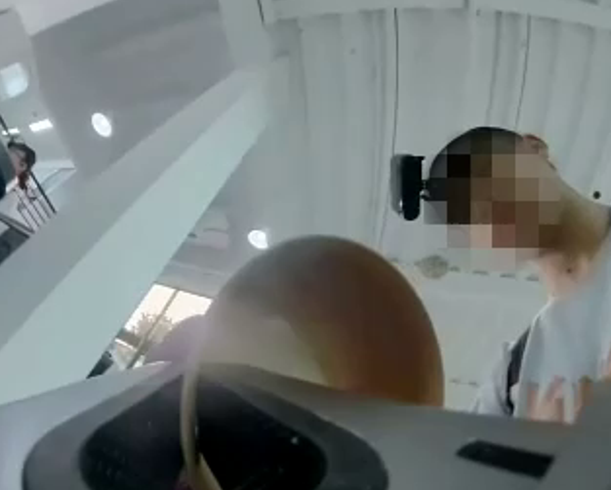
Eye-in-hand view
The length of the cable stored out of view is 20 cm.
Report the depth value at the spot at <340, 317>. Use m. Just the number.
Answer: 0.15
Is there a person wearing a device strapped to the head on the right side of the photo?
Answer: Yes, a person on the right side has a black device mounted at the head.
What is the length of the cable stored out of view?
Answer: 20 cm
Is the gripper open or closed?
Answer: It cannot be determined from this photo, as the gripper's jaws are not clearly visible.
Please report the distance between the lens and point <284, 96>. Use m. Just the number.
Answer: 1.64
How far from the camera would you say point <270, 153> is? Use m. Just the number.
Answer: 2.09
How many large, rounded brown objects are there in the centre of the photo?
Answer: There is one large, rounded brown object in the centre.
